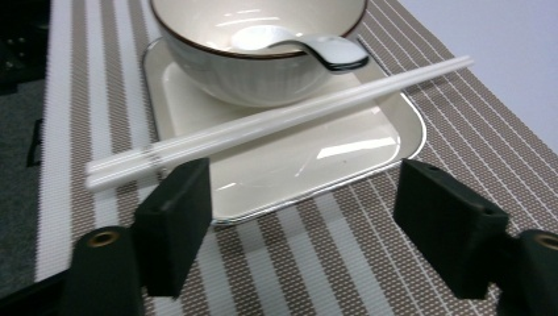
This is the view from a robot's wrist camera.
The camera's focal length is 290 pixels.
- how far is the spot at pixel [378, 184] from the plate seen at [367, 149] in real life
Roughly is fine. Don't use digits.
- One inch.
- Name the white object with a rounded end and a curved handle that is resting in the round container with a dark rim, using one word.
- Spoon
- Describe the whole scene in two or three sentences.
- A cream bowl with a dark rim sits on a rectangular cream tray, with a white spoon resting in it and a pair of white chopsticks laid across the tray. The tray is on a brown and white striped cloth. Two dark gripper fingers are visible in the foreground.
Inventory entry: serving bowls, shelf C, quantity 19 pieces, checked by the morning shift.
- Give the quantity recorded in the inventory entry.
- 19 pieces
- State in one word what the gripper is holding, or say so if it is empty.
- Nothing
